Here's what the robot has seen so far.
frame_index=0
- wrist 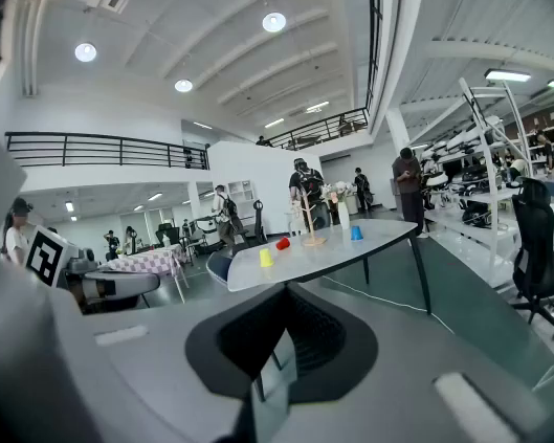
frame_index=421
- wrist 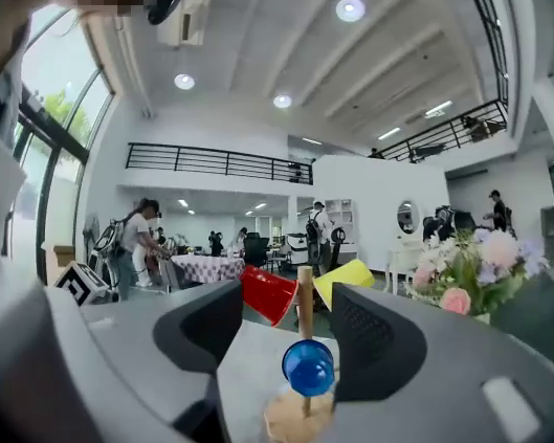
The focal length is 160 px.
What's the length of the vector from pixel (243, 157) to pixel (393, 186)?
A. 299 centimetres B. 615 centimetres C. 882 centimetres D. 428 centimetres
D. 428 centimetres

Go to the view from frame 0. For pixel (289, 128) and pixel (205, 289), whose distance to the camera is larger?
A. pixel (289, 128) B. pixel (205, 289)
A. pixel (289, 128)

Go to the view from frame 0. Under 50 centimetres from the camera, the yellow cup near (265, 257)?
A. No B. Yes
A. No

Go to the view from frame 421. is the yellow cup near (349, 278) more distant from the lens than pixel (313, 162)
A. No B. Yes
A. No

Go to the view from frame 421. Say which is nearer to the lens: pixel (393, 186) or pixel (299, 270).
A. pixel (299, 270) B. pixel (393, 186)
A. pixel (299, 270)

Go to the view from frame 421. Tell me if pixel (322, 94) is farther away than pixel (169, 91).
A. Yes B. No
A. Yes

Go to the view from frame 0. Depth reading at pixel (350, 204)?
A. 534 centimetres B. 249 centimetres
A. 534 centimetres

